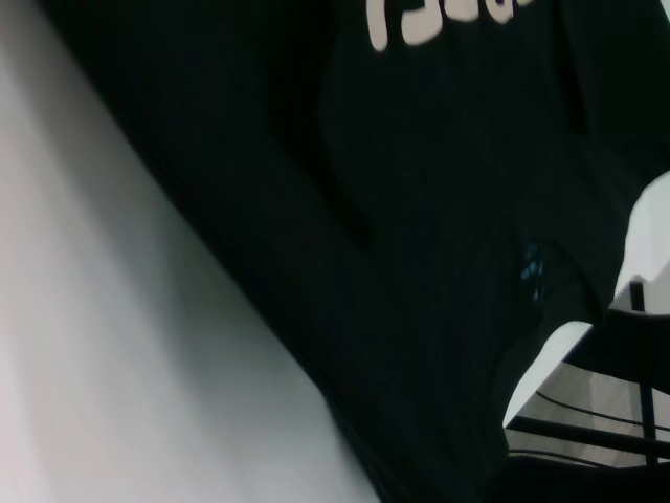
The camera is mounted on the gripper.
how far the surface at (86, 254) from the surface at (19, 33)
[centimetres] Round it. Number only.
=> 6
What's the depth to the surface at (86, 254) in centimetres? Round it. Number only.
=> 17
